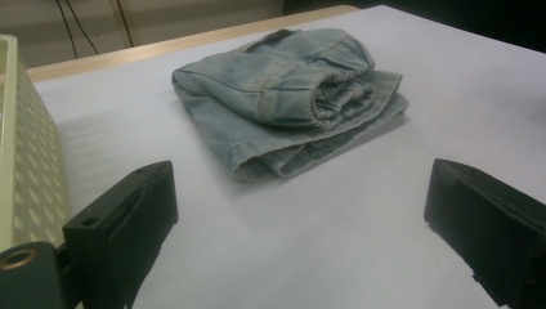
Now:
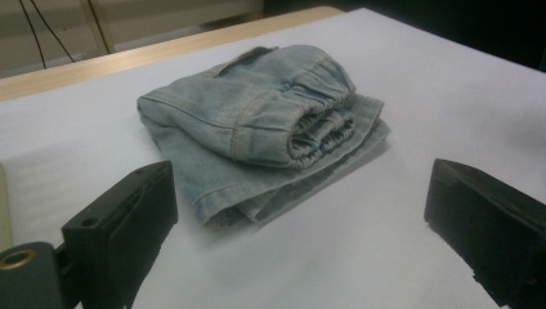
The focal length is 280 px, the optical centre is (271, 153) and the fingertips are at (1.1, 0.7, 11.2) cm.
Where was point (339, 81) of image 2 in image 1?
[359, 57]
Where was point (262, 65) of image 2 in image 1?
[286, 44]
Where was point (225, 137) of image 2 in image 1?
[253, 100]
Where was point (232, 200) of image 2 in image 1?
[260, 150]
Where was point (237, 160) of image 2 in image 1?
[264, 121]
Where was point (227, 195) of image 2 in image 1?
[255, 146]
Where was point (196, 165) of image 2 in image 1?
[226, 125]
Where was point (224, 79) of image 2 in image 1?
[252, 53]
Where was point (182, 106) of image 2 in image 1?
[213, 75]
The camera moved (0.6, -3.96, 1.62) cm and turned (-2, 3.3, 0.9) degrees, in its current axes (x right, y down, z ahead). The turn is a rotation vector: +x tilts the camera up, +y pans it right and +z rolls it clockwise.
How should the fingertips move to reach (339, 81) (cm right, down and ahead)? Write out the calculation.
Match in image 1: (359, 57)
Lens distortion: small
Without the rotation = (359, 57) rotated by (2, -3.3, -0.9) degrees = (341, 46)
Parallax in y = 46 - 81 = -35 px
Pixels from centre = 46 - 153 = -107 px
Depth = (focal length * move down - pixels from centre * move ahead) / parallax = (280 * (-3.96) - (-107) * 1.62) / (-35) = (-1108.8 - (-173.34)) / (-35) = -935.46 / (-35) = 26.7 cm
Right of the camera = (x - centre x) * depth / focal length = (339 - 271) * 26.7 / 280 = 6.5 cm
Down from the camera = (y - centre y) * depth / focal length = (81 - 153) * 26.7 / 280 = -6.9 cm
Offset = (right, down, depth) - fingertips = (6.5, -6.9, 26.7) - (1.1, 0.7, 11.2) = (5.4, -7.6, 15.5) cm
Between the fingers? no
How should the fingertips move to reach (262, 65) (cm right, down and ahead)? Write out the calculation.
Match in image 1: (286, 44)
Lens distortion: small
Without the rotation = (286, 44) rotated by (2, -3.3, -0.9) degrees = (268, 33)
Parallax in y = 33 - 65 = -32 px
Pixels from centre = 33 - 153 = -120 px
Depth = (focal length * move down - pixels from centre * move ahead) / parallax = (280 * (-3.96) - (-120) * 1.62) / (-32) = (-1108.8 - (-194.4)) / (-32) = -914.4 / (-32) = 28.6 cm
Right of the camera = (x - centre x) * depth / focal length = (262 - 271) * 28.6 / 280 = -0.9 cm
Down from the camera = (y - centre y) * depth / focal length = (65 - 153) * 28.6 / 280 = -9.0 cm
Offset = (right, down, depth) - fingertips = (-0.9, -9.0, 28.6) - (1.1, 0.7, 11.2) = (-2.0, -9.7, 17.4) cm
Between the fingers? no
